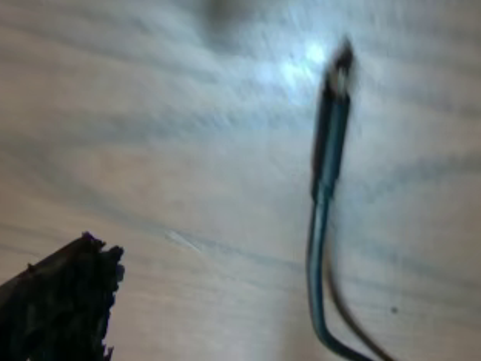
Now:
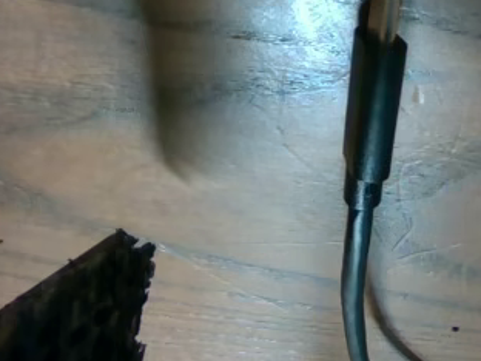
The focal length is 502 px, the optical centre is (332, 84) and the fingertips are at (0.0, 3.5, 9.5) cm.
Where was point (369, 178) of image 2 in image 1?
[327, 183]
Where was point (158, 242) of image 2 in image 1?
[171, 232]
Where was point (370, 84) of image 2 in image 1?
[327, 124]
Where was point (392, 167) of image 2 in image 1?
[345, 180]
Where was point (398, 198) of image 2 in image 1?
[350, 202]
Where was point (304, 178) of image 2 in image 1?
[284, 185]
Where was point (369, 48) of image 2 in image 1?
[328, 102]
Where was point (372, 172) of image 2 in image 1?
[329, 180]
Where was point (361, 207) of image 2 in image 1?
[320, 210]
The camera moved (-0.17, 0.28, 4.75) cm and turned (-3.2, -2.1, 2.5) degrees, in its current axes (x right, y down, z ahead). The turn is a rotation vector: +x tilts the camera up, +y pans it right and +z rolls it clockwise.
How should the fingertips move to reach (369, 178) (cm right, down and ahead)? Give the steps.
In image 1: (327, 183)
Lens distortion: small
With the camera's turn undone = (327, 183) rotated by (3.2, 2.1, -2.5) degrees = (349, 154)
Disparity in y = 154 - 178 = -24 px
Pixels from centre = 154 - 84 = 70 px
Depth = (focal length * move down - pixels from centre * move ahead) / disparity = (502 * 0.28 - 70 * 4.75) / (-24) = (140.56 - 332.5) / (-24) = -191.94 / (-24) = 8.0 cm
Right of the camera = (x - centre x) * depth / focal length = (369 - 332) * 8.0 / 502 = 0.6 cm
Down from the camera = (y - centre y) * depth / focal length = (178 - 84) * 8.0 / 502 = 1.5 cm
From the fingertips = (right, down, depth) - fingertips = (0.6, 1.5, 8.0) - (0.0, 3.5, 9.5) = (0.6, -2.0, -1.5) cm
Would closing now pinch that exact spot? no
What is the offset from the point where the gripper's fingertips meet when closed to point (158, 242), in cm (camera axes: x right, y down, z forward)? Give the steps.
In image 1: (171, 232)
Lens distortion: small
With the camera's turn undone = (171, 232) rotated by (3.2, 2.1, -2.5) degrees = (199, 207)
Disparity in x = 199 - 158 = 41 px
Pixels from centre = 199 - 332 = -133 px
Depth = (focal length * move right - pixels from centre * move ahead) / disparity = (502 * (-0.17) - (-133) * 4.75) / 41 = (-85.34 - (-631.75)) / 41 = 546.41 / 41 = 13.3 cm
Right of the camera = (x - centre x) * depth / focal length = (158 - 332) * 13.3 / 502 = -4.6 cm
Down from the camera = (y - centre y) * depth / focal length = (242 - 84) * 13.3 / 502 = 4.2 cm
From the fingertips = (right, down, depth) - fingertips = (-4.6, 4.2, 13.3) - (0.0, 3.5, 9.5) = (-4.6, 0.7, 3.8) cm
Would closing now pinch that exact spot? no
